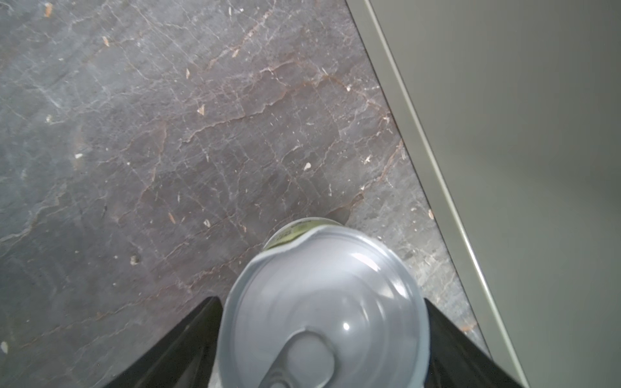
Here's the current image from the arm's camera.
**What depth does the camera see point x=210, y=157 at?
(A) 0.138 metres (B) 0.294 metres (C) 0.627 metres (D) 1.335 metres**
(A) 0.138 metres

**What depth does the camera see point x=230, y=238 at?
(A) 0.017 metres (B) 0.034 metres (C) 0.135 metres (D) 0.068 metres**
(C) 0.135 metres

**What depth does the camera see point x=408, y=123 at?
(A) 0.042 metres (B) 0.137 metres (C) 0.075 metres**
(B) 0.137 metres

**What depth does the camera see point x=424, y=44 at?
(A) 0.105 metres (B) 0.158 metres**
(A) 0.105 metres

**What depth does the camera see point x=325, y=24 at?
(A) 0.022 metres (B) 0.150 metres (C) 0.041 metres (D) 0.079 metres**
(B) 0.150 metres

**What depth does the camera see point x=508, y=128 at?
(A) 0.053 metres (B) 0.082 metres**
(B) 0.082 metres

